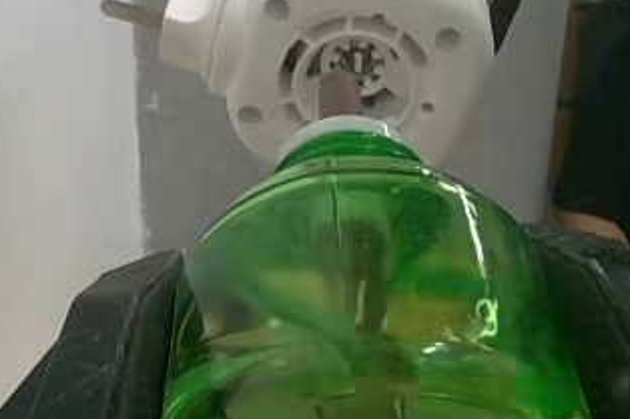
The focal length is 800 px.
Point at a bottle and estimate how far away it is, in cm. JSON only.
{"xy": [378, 417], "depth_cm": 7.6}
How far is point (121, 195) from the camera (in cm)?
68.9
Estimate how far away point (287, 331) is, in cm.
7.8
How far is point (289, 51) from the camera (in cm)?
16.4
